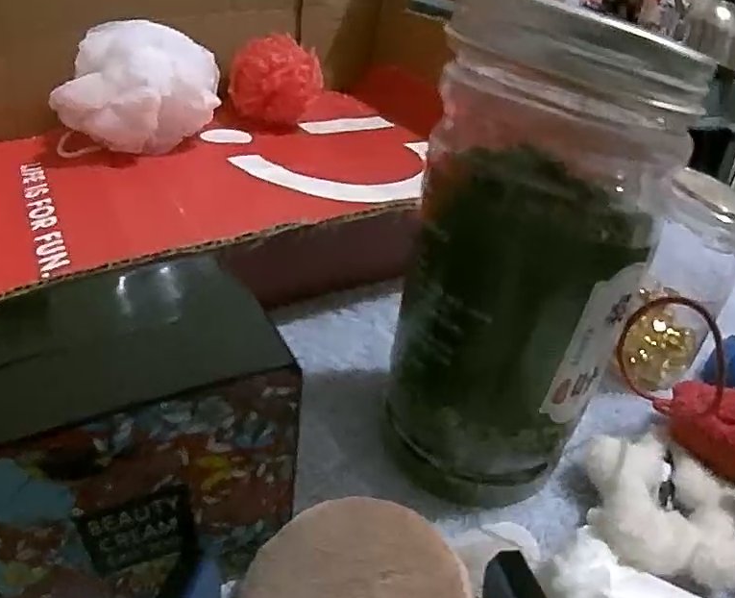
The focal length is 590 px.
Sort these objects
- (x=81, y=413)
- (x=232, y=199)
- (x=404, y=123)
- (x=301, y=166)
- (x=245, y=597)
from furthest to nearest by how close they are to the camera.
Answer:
(x=404, y=123)
(x=301, y=166)
(x=232, y=199)
(x=245, y=597)
(x=81, y=413)

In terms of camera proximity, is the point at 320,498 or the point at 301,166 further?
the point at 301,166

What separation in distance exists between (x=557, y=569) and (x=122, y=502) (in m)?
0.093

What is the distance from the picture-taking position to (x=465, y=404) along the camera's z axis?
13.9 cm

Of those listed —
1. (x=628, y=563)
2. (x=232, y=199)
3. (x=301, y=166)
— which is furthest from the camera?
(x=301, y=166)

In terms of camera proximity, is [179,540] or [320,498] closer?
[179,540]

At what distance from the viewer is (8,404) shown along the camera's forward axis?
0.081 meters

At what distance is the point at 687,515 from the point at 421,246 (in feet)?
0.375

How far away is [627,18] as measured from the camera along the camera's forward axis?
56.88 inches

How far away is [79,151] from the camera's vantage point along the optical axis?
1.041ft

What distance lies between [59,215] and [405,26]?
291 mm

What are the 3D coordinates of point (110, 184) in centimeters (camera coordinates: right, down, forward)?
(-13.1, -6.4, 28.2)

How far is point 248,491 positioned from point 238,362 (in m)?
0.030

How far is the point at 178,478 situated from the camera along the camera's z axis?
0.097 meters

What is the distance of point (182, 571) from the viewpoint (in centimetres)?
10.0

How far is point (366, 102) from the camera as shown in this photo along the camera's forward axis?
44.4cm

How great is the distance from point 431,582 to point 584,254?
0.234ft

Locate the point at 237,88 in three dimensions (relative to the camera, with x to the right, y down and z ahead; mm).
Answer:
(-82, -139, 362)

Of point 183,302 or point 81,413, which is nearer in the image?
point 81,413

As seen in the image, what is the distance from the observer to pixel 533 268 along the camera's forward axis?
0.384 ft

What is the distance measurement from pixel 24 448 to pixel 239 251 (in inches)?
4.19

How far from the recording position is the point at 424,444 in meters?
0.152

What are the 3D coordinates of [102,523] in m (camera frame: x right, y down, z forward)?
(-0.048, 0.039, 0.093)
